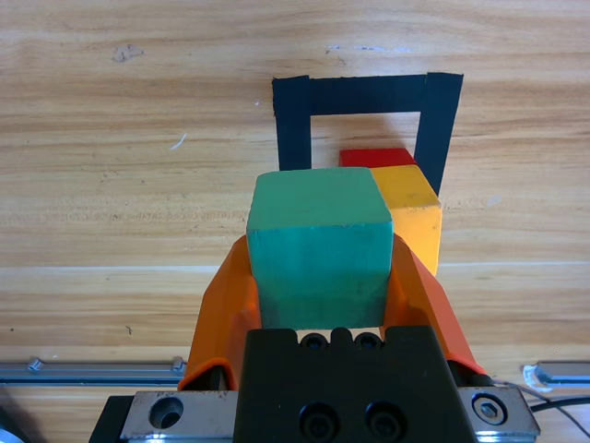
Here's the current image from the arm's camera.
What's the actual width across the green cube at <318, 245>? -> 42 mm.
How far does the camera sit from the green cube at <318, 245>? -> 107 mm.
